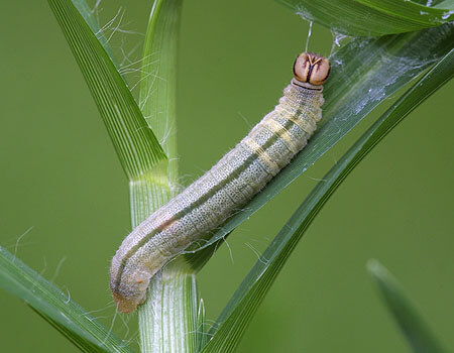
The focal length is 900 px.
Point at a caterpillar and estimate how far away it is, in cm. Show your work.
Position in the image: (221, 186)
Edges: (114, 299), (328, 63)
Span in the image = √((328 - 114)² + (299 - 63)²) = 319 px
Actual span ≈ 2.4 cm
Depth = focal length × actual span / span in the image = 900 × 2.4 / 319 = 6.8 cm
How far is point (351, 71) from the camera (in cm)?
6.1
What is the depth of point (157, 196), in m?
0.06
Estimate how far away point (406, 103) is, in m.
0.05
